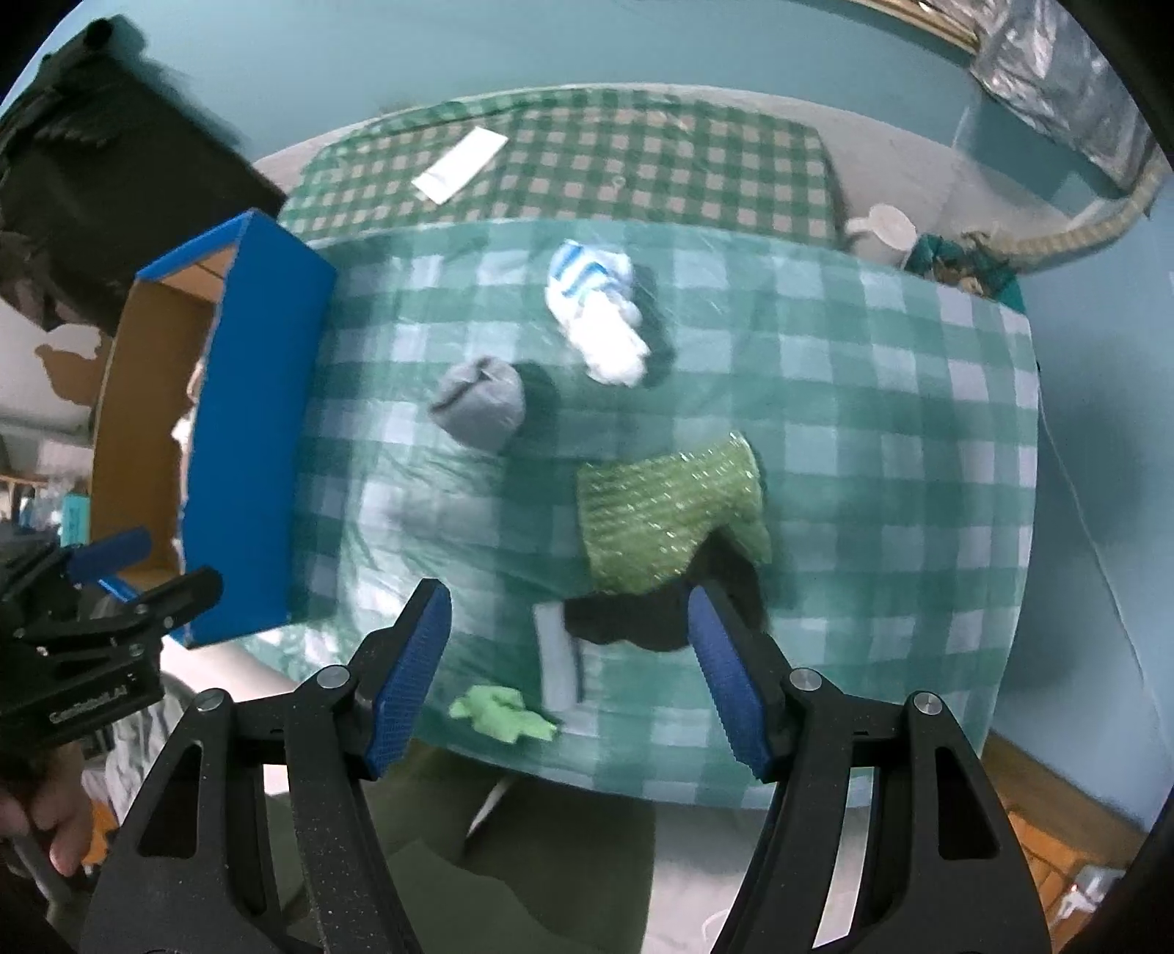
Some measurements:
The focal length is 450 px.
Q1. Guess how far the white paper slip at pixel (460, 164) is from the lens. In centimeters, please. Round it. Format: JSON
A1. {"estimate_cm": 71}

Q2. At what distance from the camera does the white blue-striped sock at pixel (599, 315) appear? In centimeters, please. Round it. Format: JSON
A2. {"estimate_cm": 24}

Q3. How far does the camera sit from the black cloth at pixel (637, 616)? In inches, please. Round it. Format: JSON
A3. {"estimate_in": 9}

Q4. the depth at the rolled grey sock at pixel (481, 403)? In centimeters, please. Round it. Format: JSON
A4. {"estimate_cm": 25}

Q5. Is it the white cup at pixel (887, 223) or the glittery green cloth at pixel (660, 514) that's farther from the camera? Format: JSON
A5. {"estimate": "white cup"}

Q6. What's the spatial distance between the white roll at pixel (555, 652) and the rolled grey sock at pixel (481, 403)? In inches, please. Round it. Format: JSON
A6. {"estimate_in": 6}

